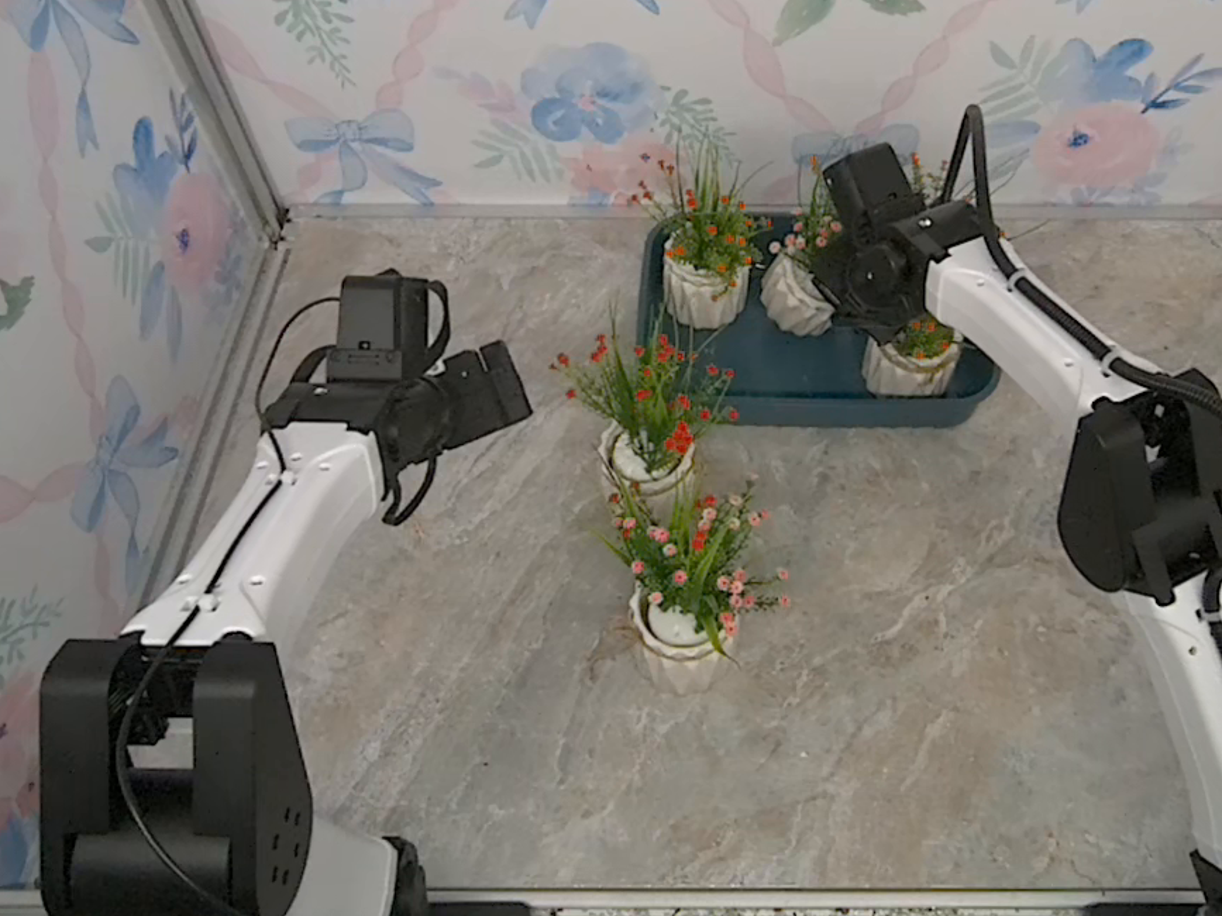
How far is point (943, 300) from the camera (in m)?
0.764
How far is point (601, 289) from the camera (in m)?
1.162
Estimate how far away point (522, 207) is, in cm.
124.6
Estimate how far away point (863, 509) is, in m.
0.998
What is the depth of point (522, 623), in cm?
92.3
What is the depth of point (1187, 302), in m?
1.161
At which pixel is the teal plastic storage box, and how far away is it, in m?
(758, 298), 1.096 m
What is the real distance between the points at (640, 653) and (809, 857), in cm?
20.0
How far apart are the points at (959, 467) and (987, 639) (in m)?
0.172
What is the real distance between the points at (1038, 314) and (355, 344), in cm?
45.5
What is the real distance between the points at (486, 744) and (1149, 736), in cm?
54.3
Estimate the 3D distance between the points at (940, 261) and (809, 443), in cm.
33.0
